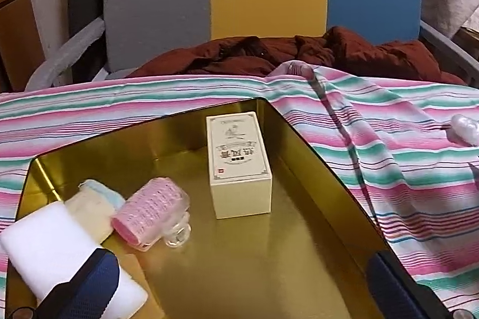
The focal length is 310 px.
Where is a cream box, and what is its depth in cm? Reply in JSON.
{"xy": [239, 168], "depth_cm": 25.7}
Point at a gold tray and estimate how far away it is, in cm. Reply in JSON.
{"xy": [299, 291], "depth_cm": 22.4}
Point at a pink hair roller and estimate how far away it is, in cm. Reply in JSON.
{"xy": [152, 213], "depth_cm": 24.8}
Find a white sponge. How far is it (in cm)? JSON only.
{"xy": [59, 261], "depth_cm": 15.8}
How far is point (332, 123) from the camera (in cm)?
39.4
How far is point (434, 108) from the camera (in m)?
0.435
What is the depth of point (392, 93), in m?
0.437
